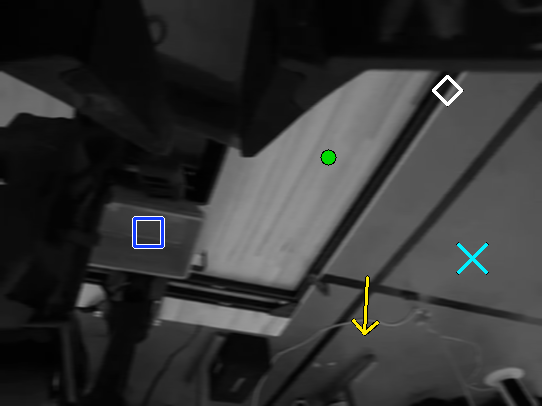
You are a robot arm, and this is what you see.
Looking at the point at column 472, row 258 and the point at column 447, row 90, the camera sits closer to the point at column 447, row 90.
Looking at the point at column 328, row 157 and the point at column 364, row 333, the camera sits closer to the point at column 328, row 157.
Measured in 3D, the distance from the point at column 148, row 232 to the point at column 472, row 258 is 218 cm.
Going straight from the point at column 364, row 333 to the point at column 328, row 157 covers 225 cm.
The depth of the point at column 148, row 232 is 51 cm.
